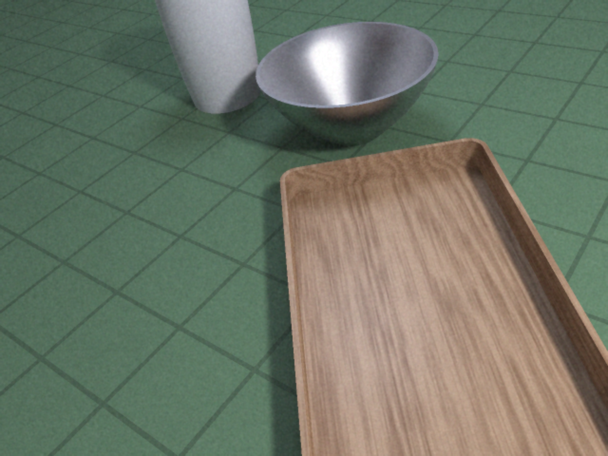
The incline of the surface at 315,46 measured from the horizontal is 66°.
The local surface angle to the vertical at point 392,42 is 25°.
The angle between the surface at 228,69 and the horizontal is 86°.
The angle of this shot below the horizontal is 41°.
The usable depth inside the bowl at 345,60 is 4.8 cm.
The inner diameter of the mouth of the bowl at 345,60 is 11.3 cm.
